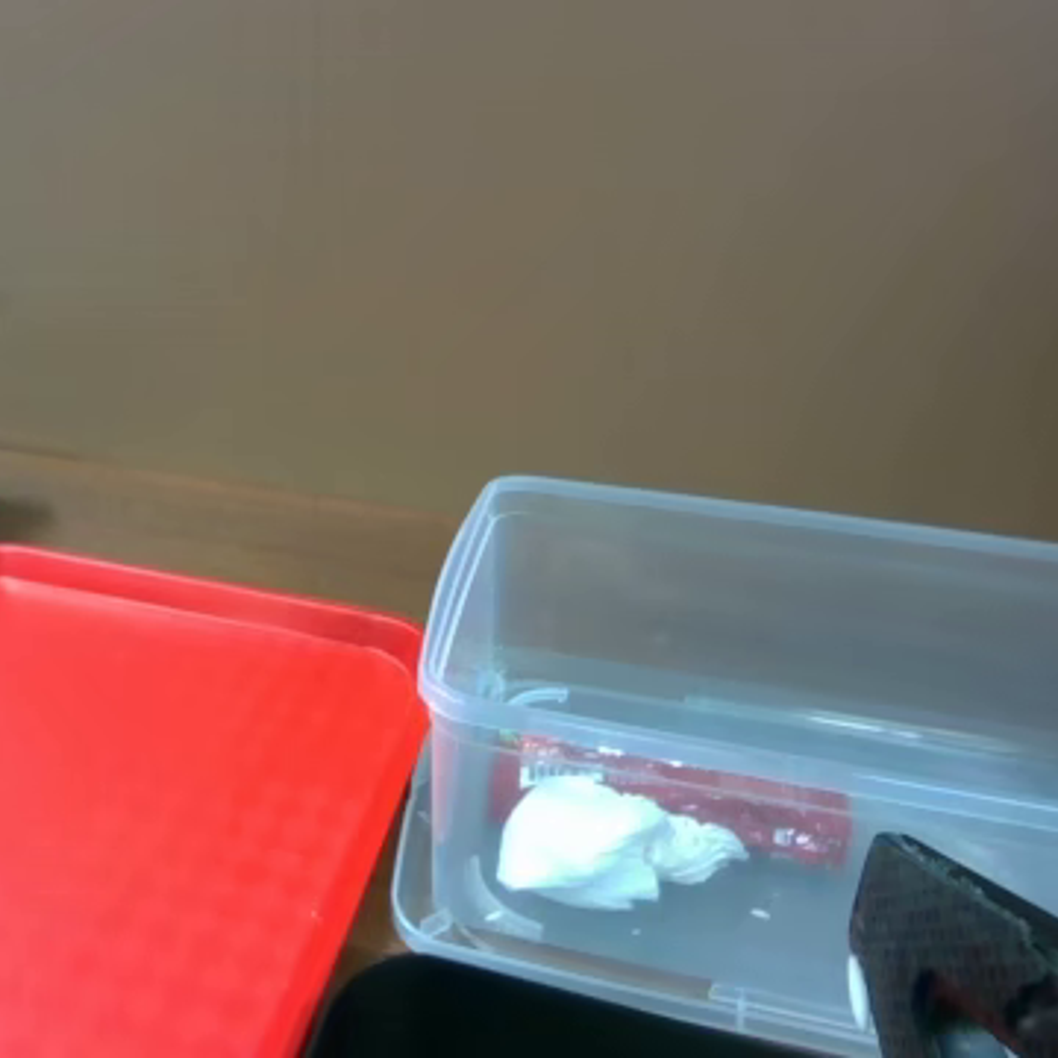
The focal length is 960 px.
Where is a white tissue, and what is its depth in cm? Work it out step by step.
Pixel: (592, 850)
Edge pixels: (506, 820), (710, 877)
Apparent size = √((710 - 506)² + (877 - 820)²) = 212 px
Actual size ≈ 6.0 cm
Depth = focal length × actual size / apparent size = 960 × 6.0 / 212 = 27.2 cm
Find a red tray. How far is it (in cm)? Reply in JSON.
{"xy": [133, 733], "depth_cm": 40.5}
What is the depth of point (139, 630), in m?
0.48
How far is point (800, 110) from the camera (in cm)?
50.1
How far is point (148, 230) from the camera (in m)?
0.62
